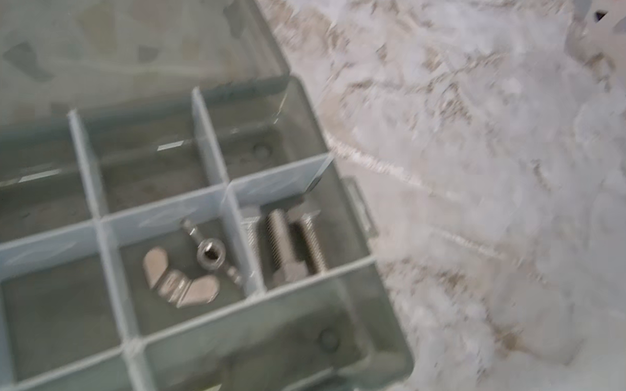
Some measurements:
[request] which one closer to camera, the spot at (621, 142) or the spot at (543, 277)?
[reply] The spot at (543, 277) is closest.
[request] how far away is the spot at (621, 142) from the spot at (289, 35)
In centimeters, please.
[reply] Roughly 35.1 cm in a straight line.
[request] What is the depth value of the spot at (623, 303) in centimeters?
[reply] The camera is 33.7 cm from the spot at (623, 303).
